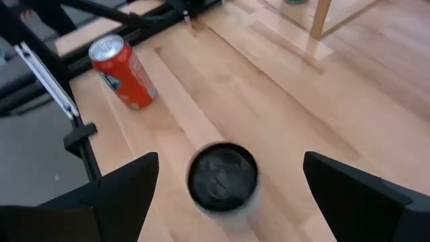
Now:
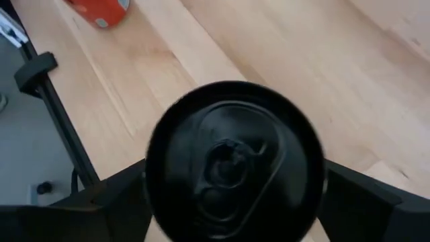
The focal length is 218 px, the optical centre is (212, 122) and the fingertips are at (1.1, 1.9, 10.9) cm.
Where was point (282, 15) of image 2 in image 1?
[256, 106]
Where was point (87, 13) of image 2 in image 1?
[127, 99]
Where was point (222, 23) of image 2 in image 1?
[217, 110]
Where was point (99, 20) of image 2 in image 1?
[134, 104]
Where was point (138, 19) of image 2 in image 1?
[160, 104]
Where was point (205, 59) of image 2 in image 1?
[203, 133]
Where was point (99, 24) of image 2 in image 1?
[132, 106]
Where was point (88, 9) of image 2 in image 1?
[128, 97]
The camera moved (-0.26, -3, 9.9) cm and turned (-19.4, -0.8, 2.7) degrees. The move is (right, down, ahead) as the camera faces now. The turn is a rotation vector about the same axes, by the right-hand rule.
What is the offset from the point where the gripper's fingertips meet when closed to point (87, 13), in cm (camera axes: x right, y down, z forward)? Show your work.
Match in image 1: (127, 99)
Lens distortion: small
Without the rotation = (127, 99) rotated by (19.4, 0.8, -2.7) degrees = (120, 23)
Shift in x = 120 - 87 = 33 px
Pixels from centre = 120 - 212 = -92 px
Depth = (focal length * move right - pixels from centre * move ahead) / shift = (218 * (-0.26) - (-92) * 9.9) / 33 = (-56.68 - (-910.8)) / 33 = 854.12 / 33 = 25.9 cm
Right of the camera ~ -15.1 cm
Down from the camera ~ -13.1 cm
Offset = (right, down, depth) - fingertips = (-15.1, -13.1, 25.9) - (1.1, 1.9, 10.9) = (-16.2, -15.0, 15.0) cm
Between the fingers? no
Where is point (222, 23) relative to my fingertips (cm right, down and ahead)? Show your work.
Match in image 1: (217, 110)
Lens distortion: small
Without the rotation = (217, 110) rotated by (19.4, 0.8, -2.7) degrees = (218, 31)
Shift in y = 31 - 23 = 8 px, too small to triangulate
Depth ~ 25.2 cm
Right of the camera = (x - centre x) * depth / focal length = (222 - 212) * 25.2 / 218 = 1.2 cm
Down from the camera = (y - centre y) * depth / focal length = (23 - 122) * 25.2 / 218 = -11.4 cm
Offset = (right, down, depth) - fingertips = (1.2, -11.4, 25.2) - (1.1, 1.9, 10.9) = (0.1, -13.3, 14.3) cm
Between the fingers? no
